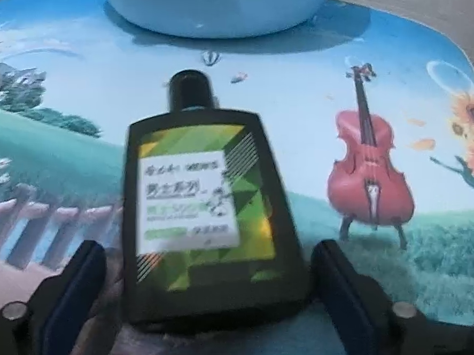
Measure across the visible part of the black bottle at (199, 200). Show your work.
Physical size ≈ 5.7 cm
Endpoints: (124, 203), (286, 198)
Apparent size = √((286 − 124)² + (203 − 198)²) = 162 px
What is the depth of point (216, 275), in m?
0.093
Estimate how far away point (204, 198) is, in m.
0.112
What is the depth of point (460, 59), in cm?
22.2
